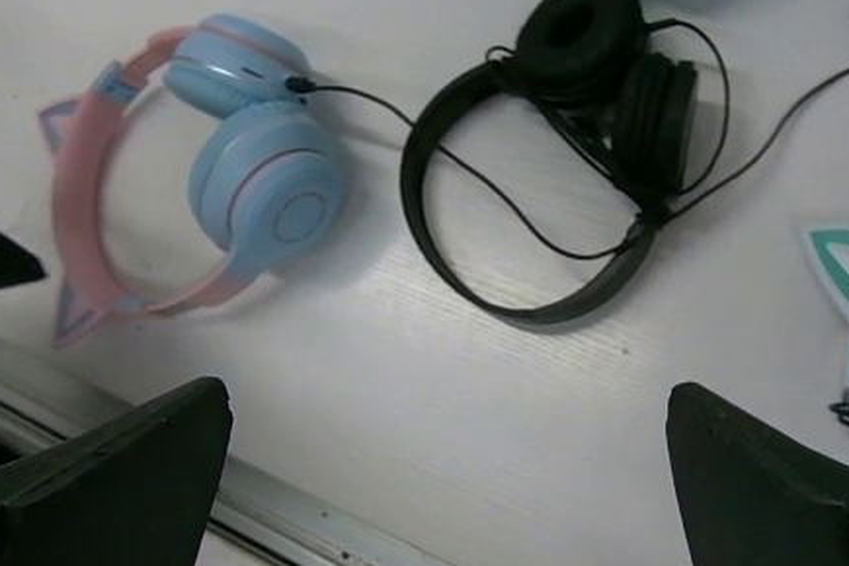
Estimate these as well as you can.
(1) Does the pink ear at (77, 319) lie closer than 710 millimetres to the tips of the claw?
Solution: Yes
